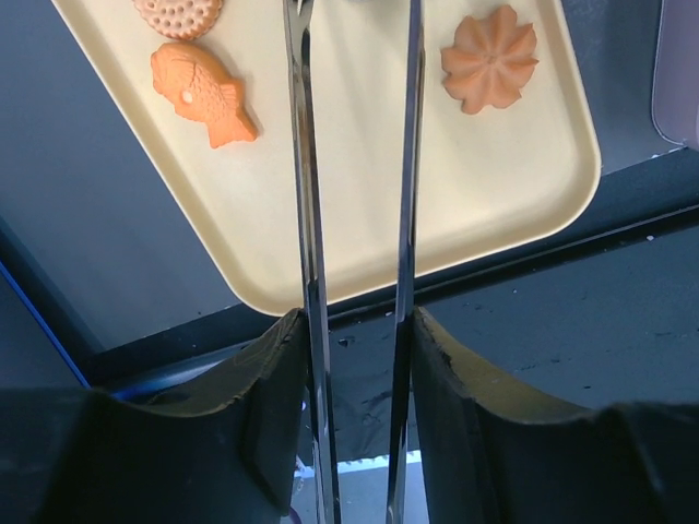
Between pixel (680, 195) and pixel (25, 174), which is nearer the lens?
Pixel (680, 195).
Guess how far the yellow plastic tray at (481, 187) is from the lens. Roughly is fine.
9 in.
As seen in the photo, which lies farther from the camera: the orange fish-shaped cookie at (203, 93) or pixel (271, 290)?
Pixel (271, 290).
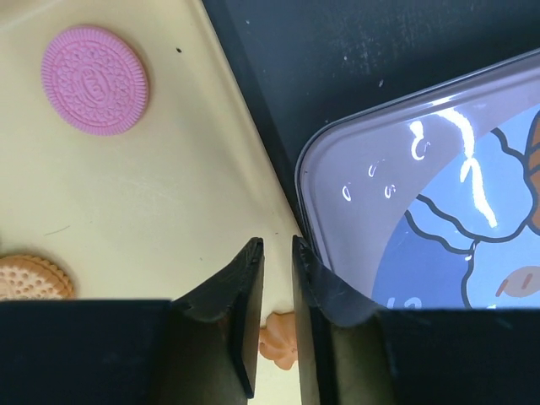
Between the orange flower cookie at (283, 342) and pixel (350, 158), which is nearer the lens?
Pixel (350, 158).
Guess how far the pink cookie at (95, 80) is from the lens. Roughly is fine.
5 in.
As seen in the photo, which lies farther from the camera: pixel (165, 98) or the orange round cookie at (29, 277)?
The orange round cookie at (29, 277).
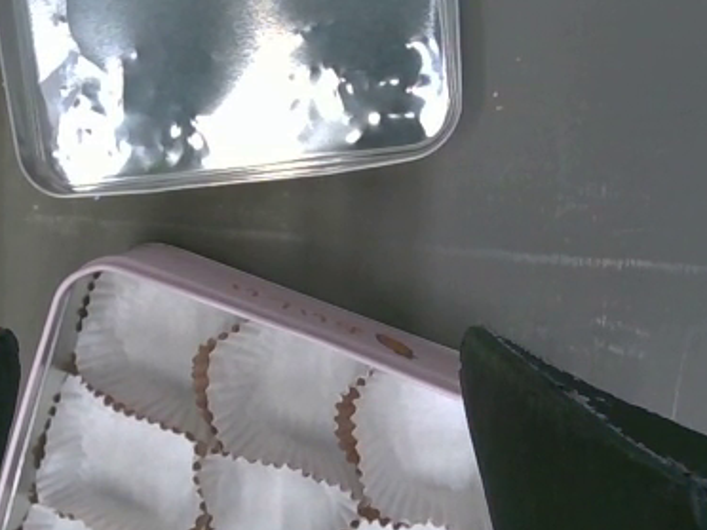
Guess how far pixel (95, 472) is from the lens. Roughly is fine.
12 in.
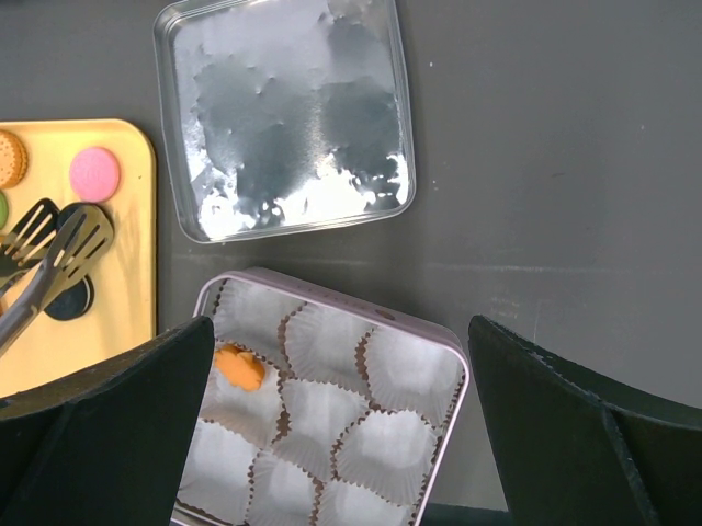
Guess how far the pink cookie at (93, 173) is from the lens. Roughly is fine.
14 in.
